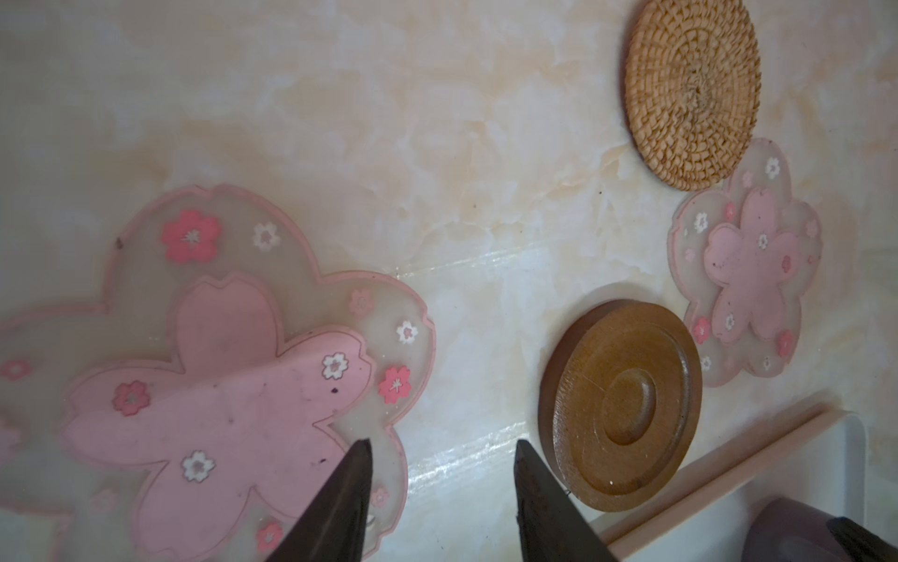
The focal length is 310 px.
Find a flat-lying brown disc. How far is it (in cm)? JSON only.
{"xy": [622, 381], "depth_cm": 17.5}
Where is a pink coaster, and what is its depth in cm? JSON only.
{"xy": [743, 242], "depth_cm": 20.7}
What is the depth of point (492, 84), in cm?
14.2
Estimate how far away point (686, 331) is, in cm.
18.4
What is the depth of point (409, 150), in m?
0.13
